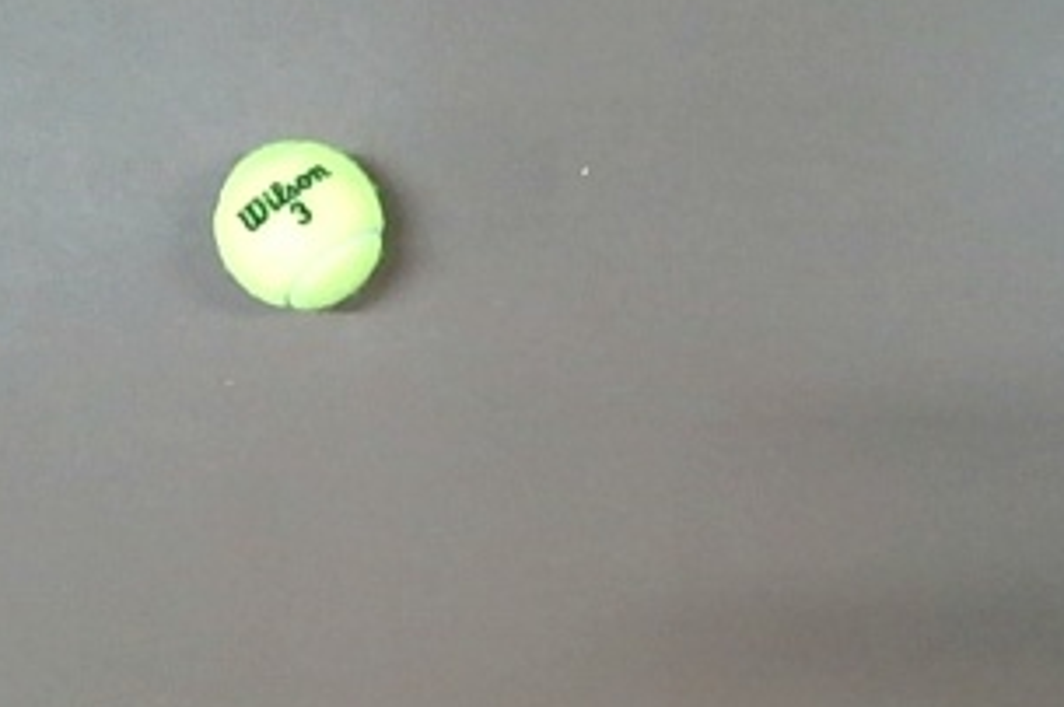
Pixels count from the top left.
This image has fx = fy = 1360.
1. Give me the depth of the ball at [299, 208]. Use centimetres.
53.5 centimetres
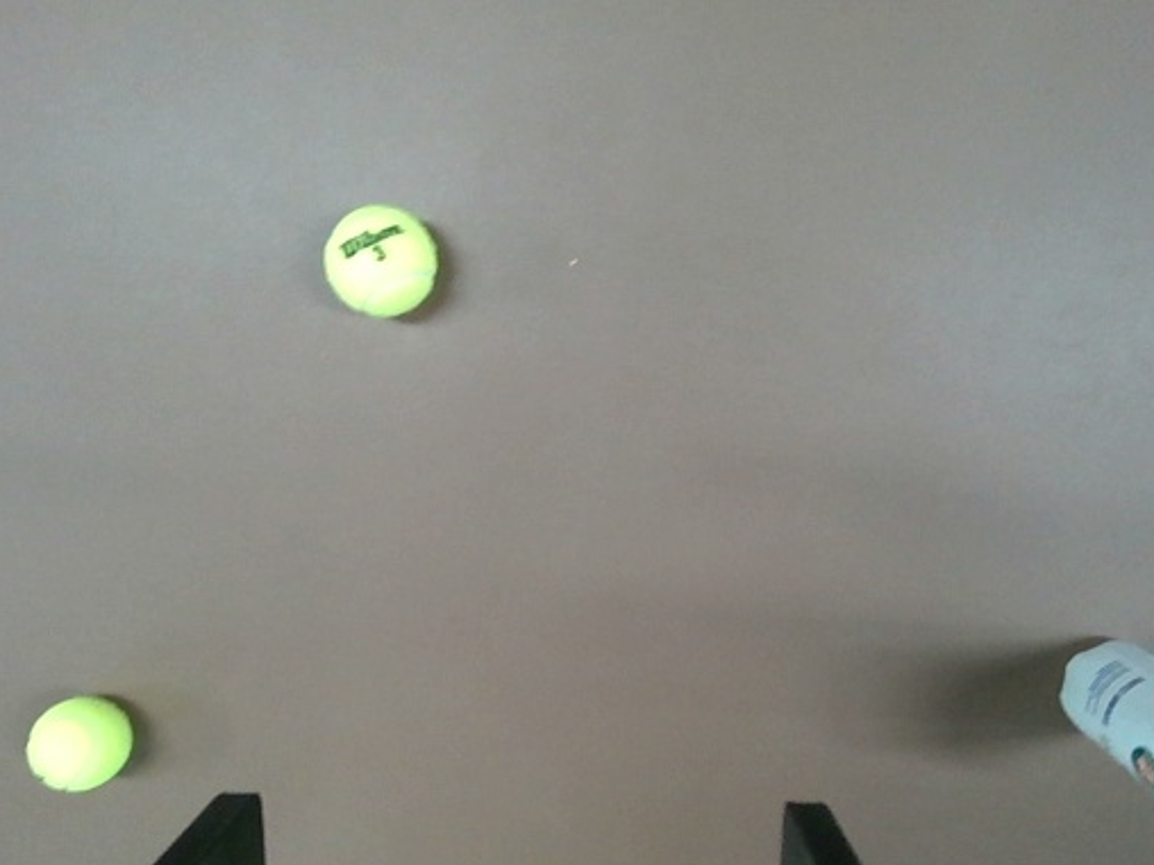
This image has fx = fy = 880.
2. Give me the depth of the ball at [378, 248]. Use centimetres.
53.5 centimetres
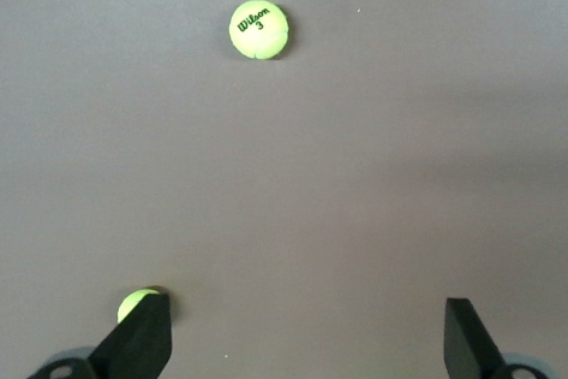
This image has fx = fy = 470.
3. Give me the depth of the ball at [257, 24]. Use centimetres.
52.6 centimetres
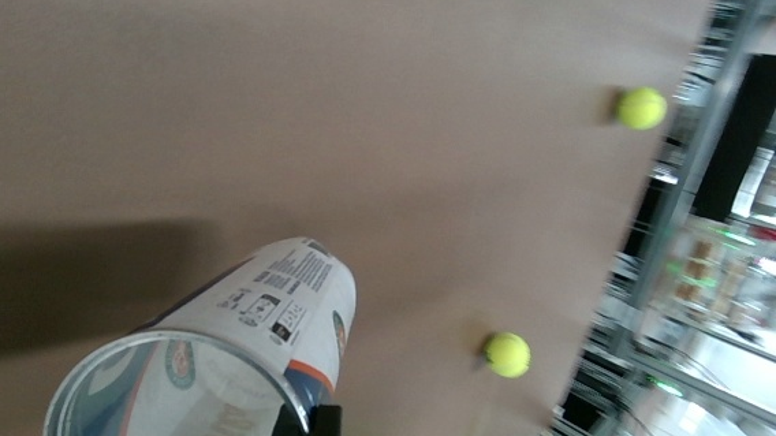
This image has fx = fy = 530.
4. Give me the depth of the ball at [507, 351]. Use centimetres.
80.1 centimetres
